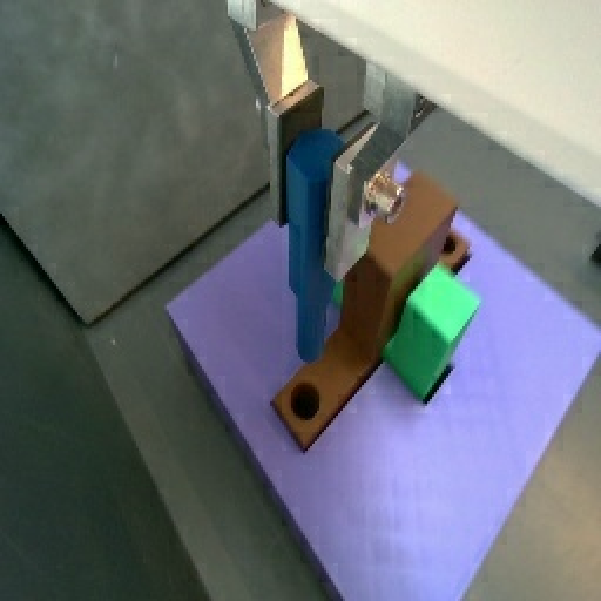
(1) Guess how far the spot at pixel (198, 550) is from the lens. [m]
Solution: 0.251 meters
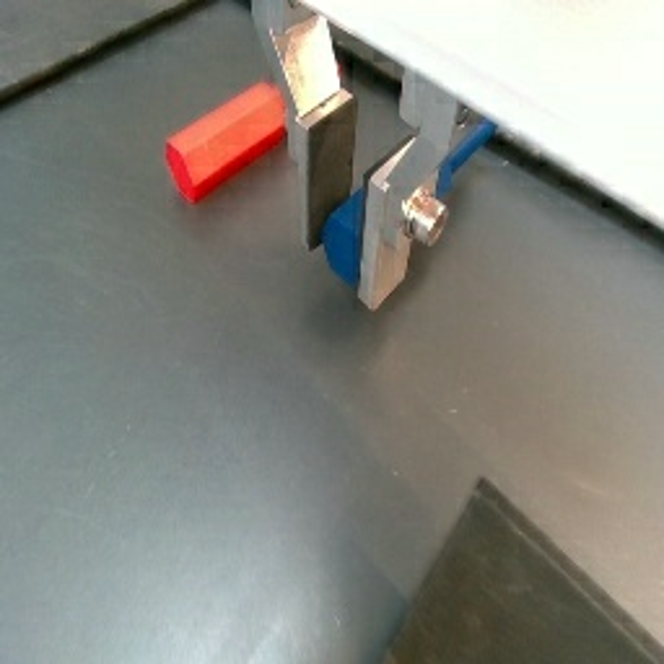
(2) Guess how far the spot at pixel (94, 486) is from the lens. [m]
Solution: 0.125 meters
